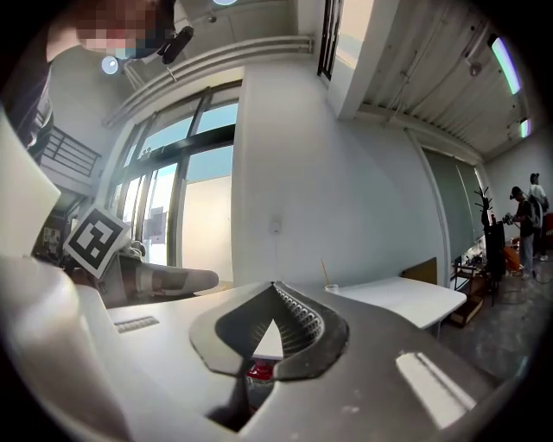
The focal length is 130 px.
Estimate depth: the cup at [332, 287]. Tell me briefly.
Roughly 52.8 centimeters.

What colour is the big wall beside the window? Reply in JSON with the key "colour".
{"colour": "white"}

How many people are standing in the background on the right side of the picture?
There are two people standing there.

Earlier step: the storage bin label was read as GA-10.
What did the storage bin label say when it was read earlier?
The storage bin label said GA-10.

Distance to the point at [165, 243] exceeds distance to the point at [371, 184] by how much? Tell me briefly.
Something like 34.3 centimeters.

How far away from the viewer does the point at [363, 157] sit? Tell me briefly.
Looks like 108.4 centimeters.

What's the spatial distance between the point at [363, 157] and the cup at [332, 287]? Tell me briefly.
Roughly 123.5 centimeters in a straight line.

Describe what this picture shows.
A wide-angle view from a gripper shows a pale work surface in a bright room with a tall window, a square black-and-white marker on the left and people in the background.

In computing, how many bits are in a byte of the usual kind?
Eight bits

